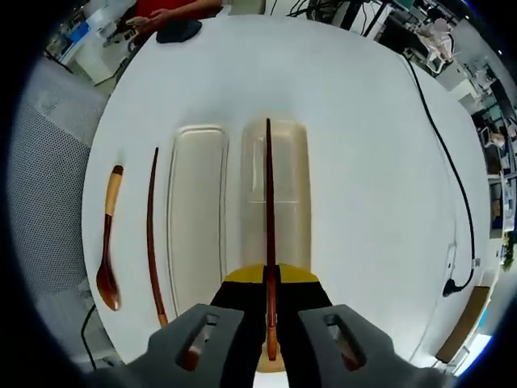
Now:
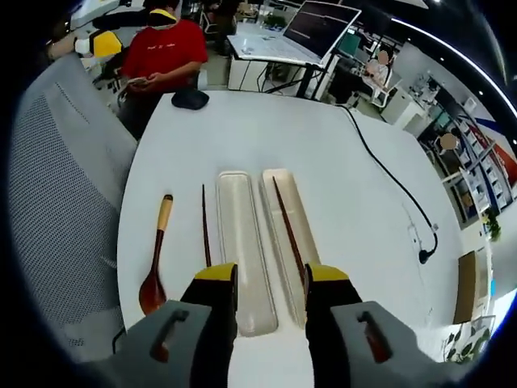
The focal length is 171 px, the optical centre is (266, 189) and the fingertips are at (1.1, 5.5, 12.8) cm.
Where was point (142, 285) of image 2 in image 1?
[98, 275]
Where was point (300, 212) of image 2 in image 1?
[305, 197]
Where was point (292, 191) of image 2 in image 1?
[299, 159]
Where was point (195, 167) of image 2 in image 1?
[156, 119]
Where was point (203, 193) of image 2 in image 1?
[155, 161]
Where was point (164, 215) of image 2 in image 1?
[111, 195]
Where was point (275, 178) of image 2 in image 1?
[270, 134]
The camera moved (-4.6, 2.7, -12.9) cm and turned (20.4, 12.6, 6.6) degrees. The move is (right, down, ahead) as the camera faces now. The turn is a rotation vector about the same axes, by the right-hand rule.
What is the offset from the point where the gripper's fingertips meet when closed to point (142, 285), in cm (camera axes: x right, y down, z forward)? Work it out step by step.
In image 1: (98, 275)
Lens distortion: too large to triangulate
Depth ~ 14.7 cm
Right of the camera ~ -15.6 cm
Down from the camera ~ 12.2 cm
Offset = (right, down, depth) - fingertips = (-15.6, 12.2, 14.7) - (1.1, 5.5, 12.8) = (-16.7, 6.7, 1.9) cm
Between the fingers? no
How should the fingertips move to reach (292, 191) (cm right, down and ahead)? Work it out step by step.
In image 1: (299, 159)
Lens distortion: small
Without the rotation = (299, 159) rotated by (-20.4, -12.6, -6.6) degrees = (261, 219)
Shift in x = 261 - 292 = -31 px
Pixels from centre = 261 - 266 = -5 px
Depth = (focal length * move right - pixels from centre * move ahead) / shift = (171 * (-4.6) - (-5) * (-12.9)) / (-31) = (-786.6 - 64.5) / (-31) = -851.1 / (-31) = 27.5 cm
Right of the camera = (x - centre x) * depth / focal length = (292 - 266) * 27.5 / 171 = 4.2 cm
Down from the camera = (y - centre y) * depth / focal length = (191 - 189) * 27.5 / 171 = 0.3 cm
Offset = (right, down, depth) - fingertips = (4.2, 0.3, 27.5) - (1.1, 5.5, 12.8) = (3.1, -5.2, 14.7) cm
Between the fingers? no
